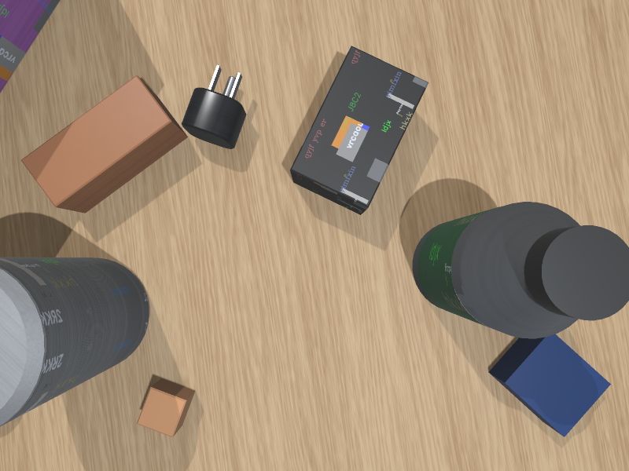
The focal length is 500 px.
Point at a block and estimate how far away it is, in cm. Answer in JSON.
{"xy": [550, 381], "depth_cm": 27.0}
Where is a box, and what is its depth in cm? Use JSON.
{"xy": [357, 130], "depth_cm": 25.8}
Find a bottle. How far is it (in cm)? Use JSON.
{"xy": [523, 269], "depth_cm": 17.2}
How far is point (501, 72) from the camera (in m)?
0.304
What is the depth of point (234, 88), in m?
0.279
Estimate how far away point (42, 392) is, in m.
0.188
